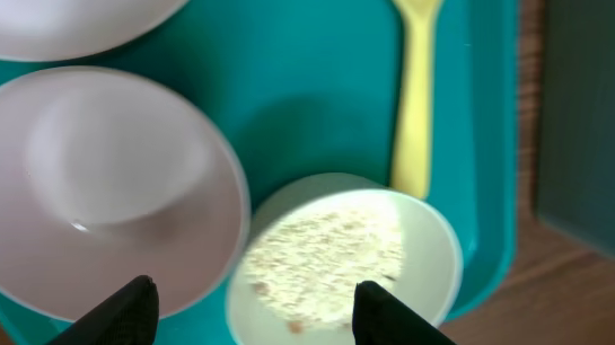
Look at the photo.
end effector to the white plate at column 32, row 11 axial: 10.0 centimeters.
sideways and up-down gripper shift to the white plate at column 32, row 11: Left by 9.7 centimeters, then up by 6.3 centimeters.
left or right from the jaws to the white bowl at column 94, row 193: Left.
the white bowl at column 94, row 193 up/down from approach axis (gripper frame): Down by 2.5 centimeters.
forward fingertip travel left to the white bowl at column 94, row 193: 9.4 centimeters.
